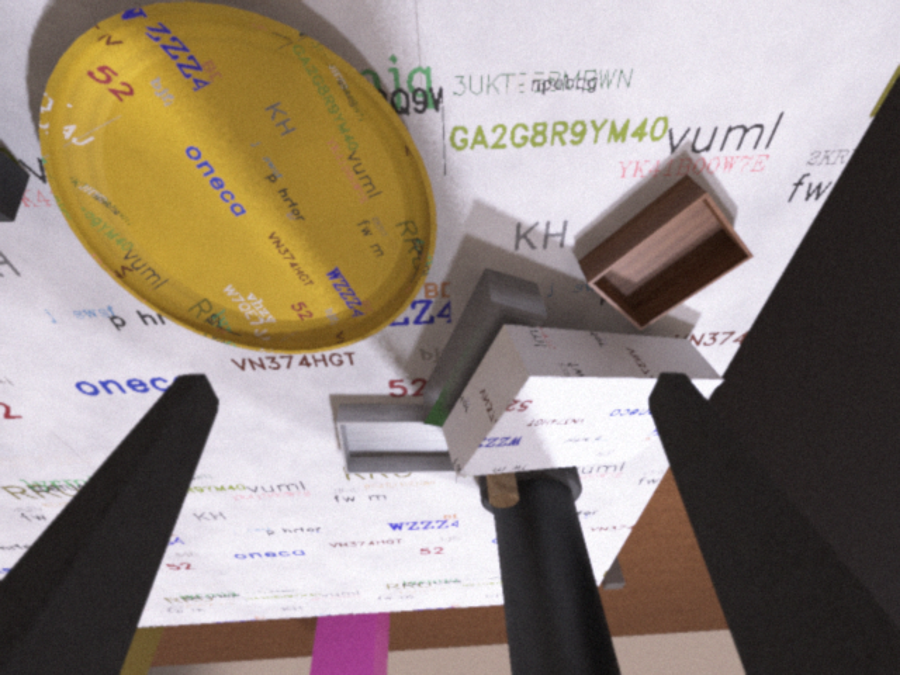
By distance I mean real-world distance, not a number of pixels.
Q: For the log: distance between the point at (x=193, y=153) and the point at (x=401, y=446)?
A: 0.242 metres.
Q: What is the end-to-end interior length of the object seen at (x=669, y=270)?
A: 0.061 metres.
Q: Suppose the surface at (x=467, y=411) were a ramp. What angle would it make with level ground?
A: 76°.
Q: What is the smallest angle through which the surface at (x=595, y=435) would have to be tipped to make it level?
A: 14°.
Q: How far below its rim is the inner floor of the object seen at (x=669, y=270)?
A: 0.019 metres.
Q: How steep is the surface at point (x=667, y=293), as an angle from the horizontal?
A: 90°.
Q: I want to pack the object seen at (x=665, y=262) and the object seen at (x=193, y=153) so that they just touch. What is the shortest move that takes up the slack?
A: 0.080 metres.
